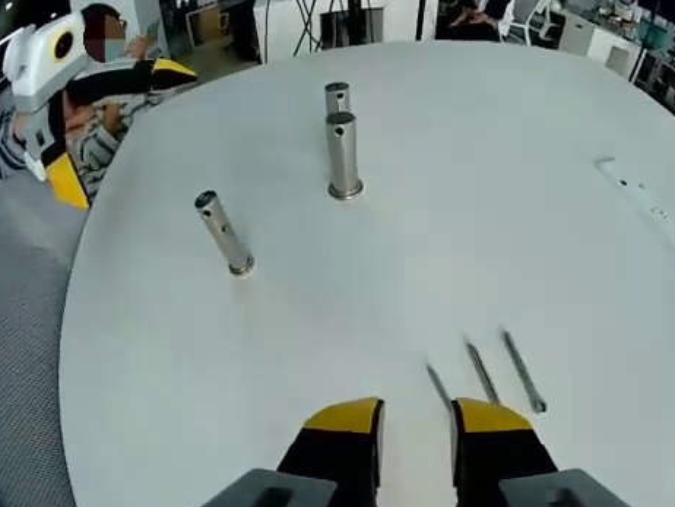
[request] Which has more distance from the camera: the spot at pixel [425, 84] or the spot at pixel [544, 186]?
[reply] I'd go with the spot at pixel [425, 84].
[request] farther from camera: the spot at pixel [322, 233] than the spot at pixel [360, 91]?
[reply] no
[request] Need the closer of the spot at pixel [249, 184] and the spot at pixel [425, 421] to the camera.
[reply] The spot at pixel [425, 421] is closer.
